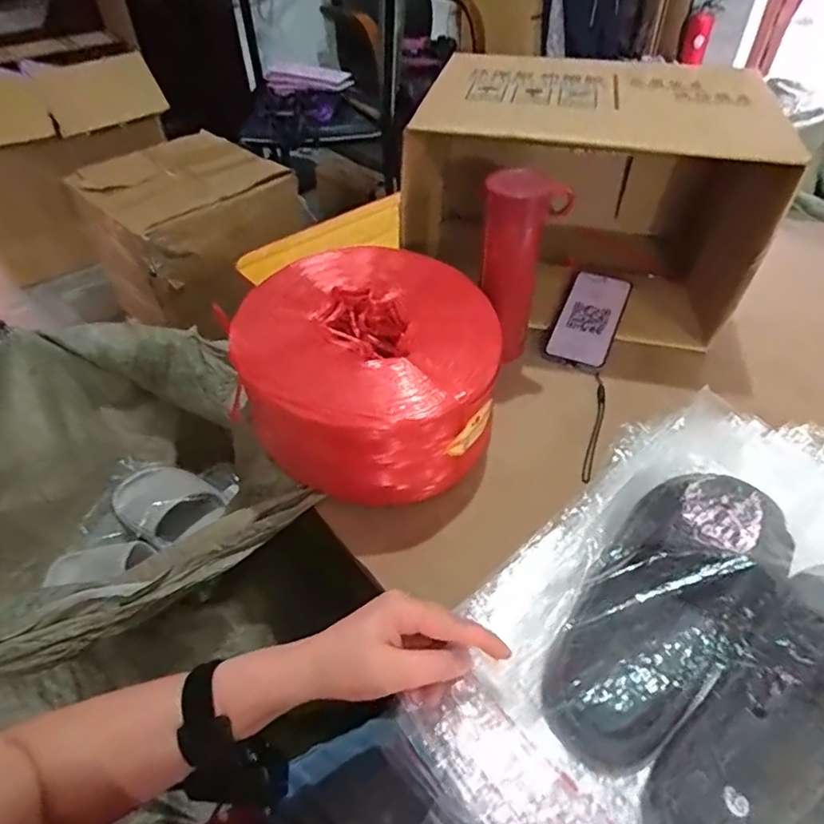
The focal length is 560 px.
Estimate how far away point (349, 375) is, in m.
0.551
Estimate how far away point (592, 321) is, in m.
0.740
